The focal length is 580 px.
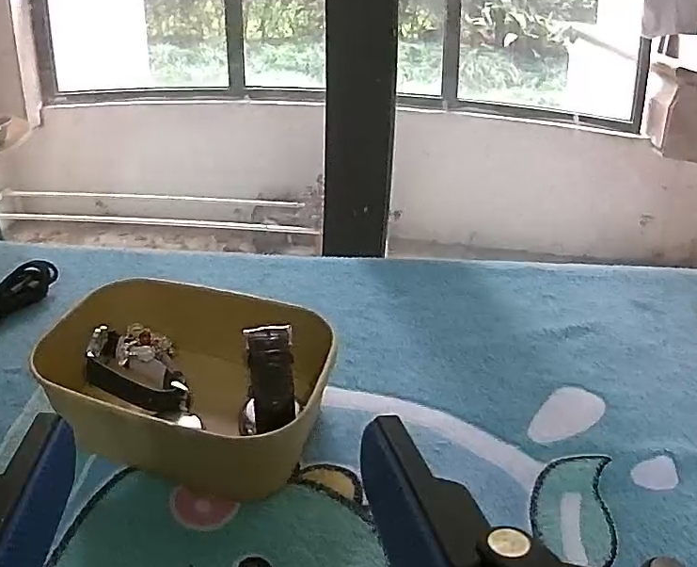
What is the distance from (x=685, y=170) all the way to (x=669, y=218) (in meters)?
0.190

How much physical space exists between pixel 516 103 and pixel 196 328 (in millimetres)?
1824

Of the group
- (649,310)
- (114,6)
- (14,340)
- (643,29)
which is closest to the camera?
(14,340)

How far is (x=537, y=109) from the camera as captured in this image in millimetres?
1917

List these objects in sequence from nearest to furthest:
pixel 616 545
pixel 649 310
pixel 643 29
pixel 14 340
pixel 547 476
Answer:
pixel 616 545 < pixel 547 476 < pixel 14 340 < pixel 649 310 < pixel 643 29

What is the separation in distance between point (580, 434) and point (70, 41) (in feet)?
6.910

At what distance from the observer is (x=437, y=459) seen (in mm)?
313

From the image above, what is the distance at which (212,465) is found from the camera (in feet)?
0.869

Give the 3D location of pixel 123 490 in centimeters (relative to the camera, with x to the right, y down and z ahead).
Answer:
(-11.6, 11.2, 27.8)

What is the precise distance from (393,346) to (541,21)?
1771mm

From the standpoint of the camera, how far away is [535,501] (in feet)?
0.935

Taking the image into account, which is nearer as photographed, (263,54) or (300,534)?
(300,534)

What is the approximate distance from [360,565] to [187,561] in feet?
0.269

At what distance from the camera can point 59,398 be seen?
0.888ft

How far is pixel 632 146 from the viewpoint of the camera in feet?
6.005

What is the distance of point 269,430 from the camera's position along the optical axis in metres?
0.278

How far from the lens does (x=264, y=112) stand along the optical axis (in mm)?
1858

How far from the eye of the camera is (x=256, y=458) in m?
0.260

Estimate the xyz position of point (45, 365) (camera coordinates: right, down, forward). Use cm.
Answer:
(-17.0, 4.8, 29.4)

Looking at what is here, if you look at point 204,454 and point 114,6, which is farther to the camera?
point 114,6

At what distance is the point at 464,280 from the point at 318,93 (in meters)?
1.575

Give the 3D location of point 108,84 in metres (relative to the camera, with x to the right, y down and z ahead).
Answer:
(-0.856, -0.742, 1.908)
